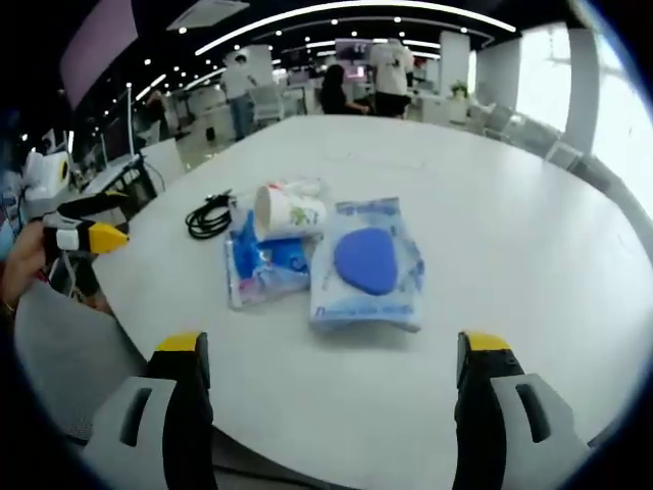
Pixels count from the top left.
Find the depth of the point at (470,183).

40.9 cm

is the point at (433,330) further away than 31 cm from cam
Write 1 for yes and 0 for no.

0

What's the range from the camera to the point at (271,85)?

237.1 cm

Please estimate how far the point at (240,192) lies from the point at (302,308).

31.9 cm

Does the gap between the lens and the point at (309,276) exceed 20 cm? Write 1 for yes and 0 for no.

1

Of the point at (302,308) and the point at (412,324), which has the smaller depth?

the point at (412,324)

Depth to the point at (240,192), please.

43.1 cm

